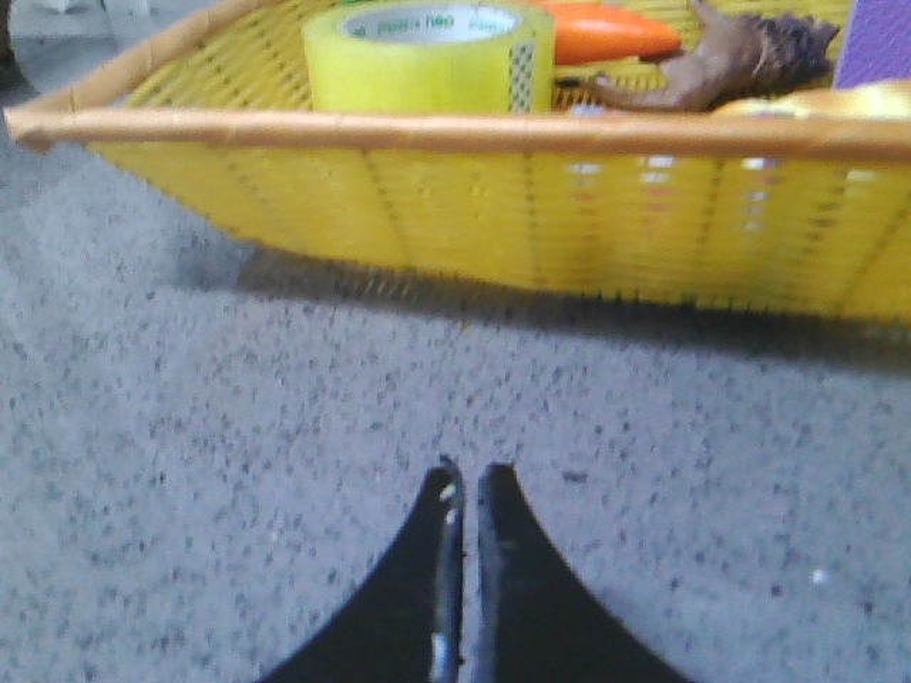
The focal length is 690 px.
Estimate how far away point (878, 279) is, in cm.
18.4
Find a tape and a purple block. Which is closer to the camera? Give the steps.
Tape: at (416, 57), depth ≈ 27.2 cm
Purple block: at (877, 39), depth ≈ 30.0 cm
Compare the depths: 27.2 < 30.0
Closer: tape
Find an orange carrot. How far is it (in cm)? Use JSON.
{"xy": [595, 32], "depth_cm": 33.5}
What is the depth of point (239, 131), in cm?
18.8
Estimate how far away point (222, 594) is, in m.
0.155
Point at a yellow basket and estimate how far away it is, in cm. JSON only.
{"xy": [760, 214], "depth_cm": 17.3}
